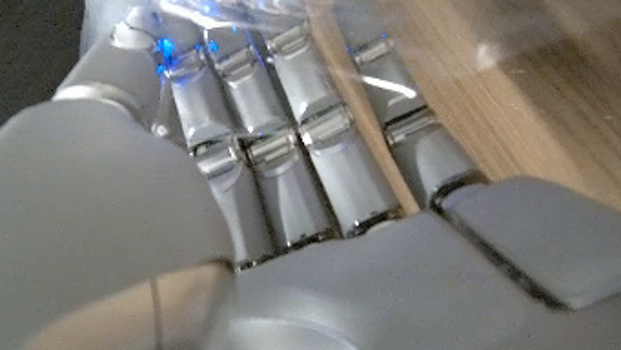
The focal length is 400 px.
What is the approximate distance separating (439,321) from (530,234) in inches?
0.88

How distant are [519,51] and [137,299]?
0.658 ft

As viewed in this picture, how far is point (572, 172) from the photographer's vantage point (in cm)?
20.1

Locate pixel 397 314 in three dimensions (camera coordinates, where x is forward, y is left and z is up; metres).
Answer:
(0.062, -0.012, -0.018)

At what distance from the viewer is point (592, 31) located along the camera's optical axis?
164mm

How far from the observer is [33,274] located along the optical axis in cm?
4.7

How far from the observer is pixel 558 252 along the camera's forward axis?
69 millimetres

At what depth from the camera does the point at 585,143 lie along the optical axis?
18.8 cm

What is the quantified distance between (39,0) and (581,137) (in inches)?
36.94

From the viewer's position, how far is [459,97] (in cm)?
25.6

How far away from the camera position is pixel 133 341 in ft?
0.16

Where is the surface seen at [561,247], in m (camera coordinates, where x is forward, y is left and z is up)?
(0.069, -0.037, -0.010)

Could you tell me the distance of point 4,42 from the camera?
0.71m

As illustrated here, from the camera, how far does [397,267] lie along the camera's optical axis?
68 mm

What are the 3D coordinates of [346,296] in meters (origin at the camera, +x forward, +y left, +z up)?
(0.063, -0.005, -0.016)
